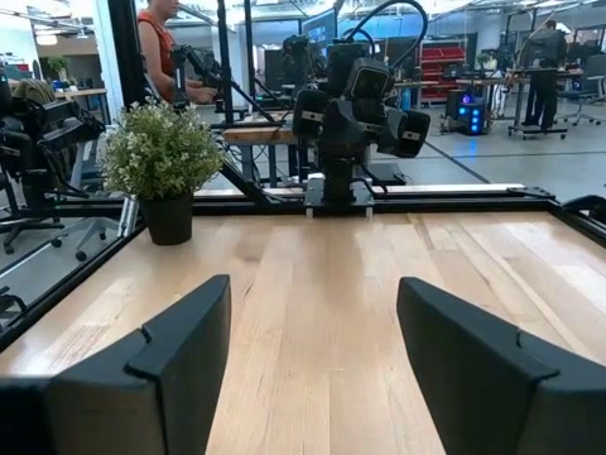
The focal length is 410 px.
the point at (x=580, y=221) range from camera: 0.655 m
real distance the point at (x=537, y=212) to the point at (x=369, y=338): 0.494 m
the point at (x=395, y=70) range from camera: 0.575 m
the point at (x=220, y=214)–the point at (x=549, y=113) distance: 6.280 m
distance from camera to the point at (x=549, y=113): 5.747 m
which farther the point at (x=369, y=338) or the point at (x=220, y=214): the point at (x=220, y=214)
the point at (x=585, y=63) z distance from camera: 5.624 m
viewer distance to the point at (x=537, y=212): 0.735 m
